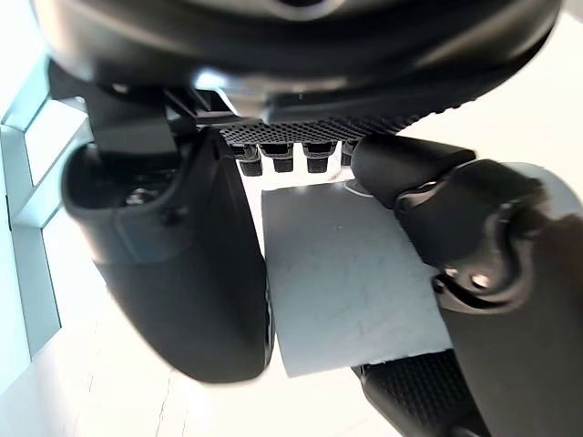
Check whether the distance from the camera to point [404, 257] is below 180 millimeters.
yes

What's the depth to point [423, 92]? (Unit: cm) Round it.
about 5 centimeters

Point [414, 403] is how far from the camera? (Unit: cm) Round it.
about 11 centimeters

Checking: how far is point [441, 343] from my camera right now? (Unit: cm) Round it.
about 10 centimeters

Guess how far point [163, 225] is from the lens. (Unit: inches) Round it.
about 2 inches

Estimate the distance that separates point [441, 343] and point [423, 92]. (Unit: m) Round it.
about 0.09 meters

